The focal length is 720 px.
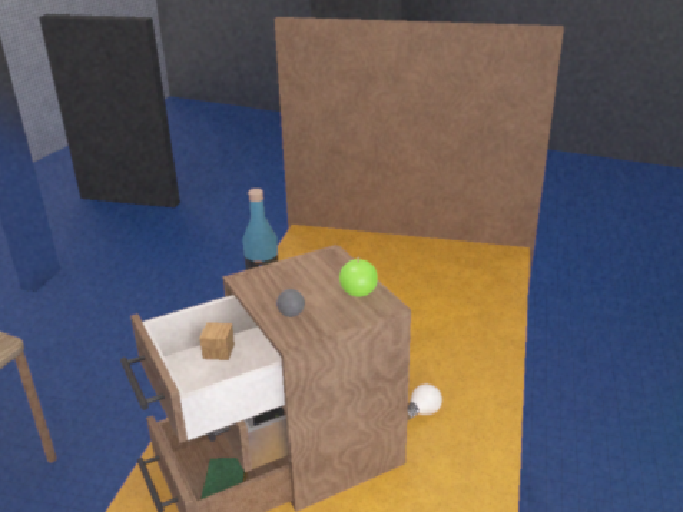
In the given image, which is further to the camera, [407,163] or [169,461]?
[407,163]

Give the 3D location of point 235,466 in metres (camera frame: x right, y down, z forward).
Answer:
(-0.179, 0.357, 1.209)

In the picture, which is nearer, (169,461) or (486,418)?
(169,461)

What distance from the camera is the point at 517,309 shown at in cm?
166.7

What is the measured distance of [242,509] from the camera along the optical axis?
44.84 inches

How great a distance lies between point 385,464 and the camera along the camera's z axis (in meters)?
1.238

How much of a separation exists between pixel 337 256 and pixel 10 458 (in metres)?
1.608

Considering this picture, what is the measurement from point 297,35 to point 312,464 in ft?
3.560

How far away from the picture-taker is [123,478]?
86.71 inches

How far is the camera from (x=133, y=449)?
2306 mm

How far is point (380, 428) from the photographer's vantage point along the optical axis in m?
1.188

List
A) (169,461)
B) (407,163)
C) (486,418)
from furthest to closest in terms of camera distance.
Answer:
(407,163) → (486,418) → (169,461)

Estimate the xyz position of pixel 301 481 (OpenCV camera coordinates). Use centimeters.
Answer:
(-6.4, 36.2, 115.1)

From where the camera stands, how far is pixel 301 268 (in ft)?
3.999

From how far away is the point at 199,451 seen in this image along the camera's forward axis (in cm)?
128.3

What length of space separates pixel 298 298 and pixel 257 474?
360mm

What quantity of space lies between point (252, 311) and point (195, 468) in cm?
33.7
